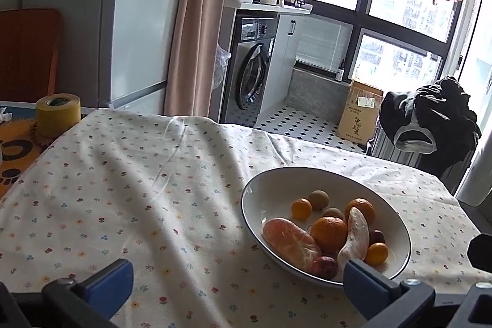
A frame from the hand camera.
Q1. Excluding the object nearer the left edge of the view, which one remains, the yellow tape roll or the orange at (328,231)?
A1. the orange

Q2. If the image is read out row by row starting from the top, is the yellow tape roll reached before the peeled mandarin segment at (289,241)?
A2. yes

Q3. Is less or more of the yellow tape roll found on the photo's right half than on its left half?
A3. less

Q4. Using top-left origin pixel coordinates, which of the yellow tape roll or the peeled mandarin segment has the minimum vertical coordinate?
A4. the yellow tape roll

